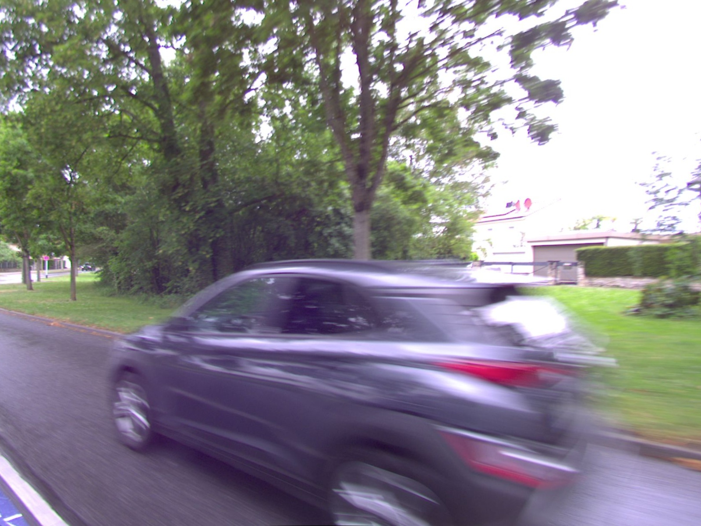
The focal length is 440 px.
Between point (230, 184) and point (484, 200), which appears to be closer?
point (230, 184)

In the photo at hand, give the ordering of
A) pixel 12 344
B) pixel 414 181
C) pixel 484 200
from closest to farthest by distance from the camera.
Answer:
pixel 12 344 → pixel 414 181 → pixel 484 200

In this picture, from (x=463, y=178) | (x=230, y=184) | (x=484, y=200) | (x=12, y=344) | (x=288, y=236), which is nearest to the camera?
(x=12, y=344)

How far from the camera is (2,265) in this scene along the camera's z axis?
68.7 meters

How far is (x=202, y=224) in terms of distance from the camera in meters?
13.0

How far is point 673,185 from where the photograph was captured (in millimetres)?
12470

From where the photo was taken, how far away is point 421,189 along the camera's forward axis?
11.9 metres

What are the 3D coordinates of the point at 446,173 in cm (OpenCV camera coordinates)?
(485, -441, 2247)

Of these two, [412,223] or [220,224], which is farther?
[412,223]

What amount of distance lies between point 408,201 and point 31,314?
1276cm

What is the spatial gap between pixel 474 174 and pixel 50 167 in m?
19.0

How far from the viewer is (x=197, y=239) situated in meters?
13.8

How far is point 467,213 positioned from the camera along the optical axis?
50.2ft

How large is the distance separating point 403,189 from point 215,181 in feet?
21.1

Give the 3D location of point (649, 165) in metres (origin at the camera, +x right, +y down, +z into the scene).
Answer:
(8.72, -2.77, 13.33)

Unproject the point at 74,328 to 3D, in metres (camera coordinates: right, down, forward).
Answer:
(-7.18, 1.65, 10.96)

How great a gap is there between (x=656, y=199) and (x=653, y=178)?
1511 mm

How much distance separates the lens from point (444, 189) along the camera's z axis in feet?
48.7

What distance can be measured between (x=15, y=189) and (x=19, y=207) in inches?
65.1

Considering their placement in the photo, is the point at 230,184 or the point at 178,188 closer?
the point at 178,188

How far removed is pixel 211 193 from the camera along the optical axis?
41.6ft

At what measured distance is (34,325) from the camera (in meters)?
11.8

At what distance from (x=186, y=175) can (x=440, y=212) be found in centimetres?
843
